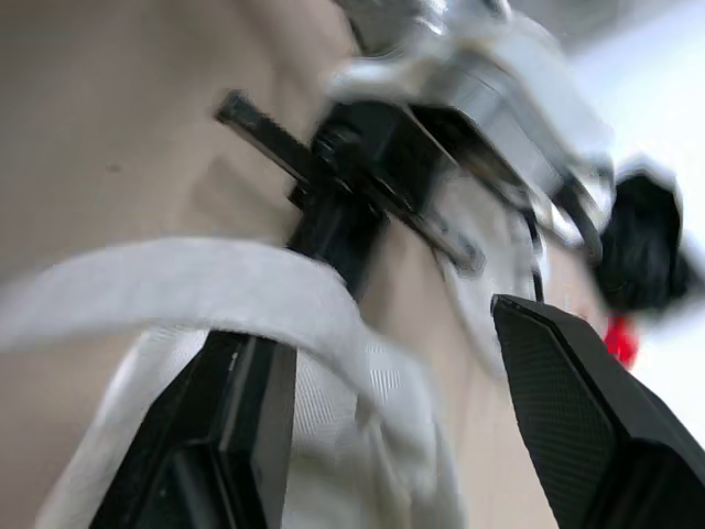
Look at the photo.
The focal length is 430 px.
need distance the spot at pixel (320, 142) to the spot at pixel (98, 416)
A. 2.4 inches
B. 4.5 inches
B. 4.5 inches
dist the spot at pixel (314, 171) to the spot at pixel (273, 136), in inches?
0.9 inches
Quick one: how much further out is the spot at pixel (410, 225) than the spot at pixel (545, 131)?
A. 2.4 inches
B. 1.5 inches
A. 2.4 inches
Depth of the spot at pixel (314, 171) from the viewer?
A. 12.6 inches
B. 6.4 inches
B. 6.4 inches
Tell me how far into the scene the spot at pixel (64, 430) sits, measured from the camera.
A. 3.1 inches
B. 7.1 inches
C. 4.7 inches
C. 4.7 inches
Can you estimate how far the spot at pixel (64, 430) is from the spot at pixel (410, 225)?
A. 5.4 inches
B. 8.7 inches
A. 5.4 inches
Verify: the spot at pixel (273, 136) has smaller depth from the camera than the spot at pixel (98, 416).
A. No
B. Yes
A. No
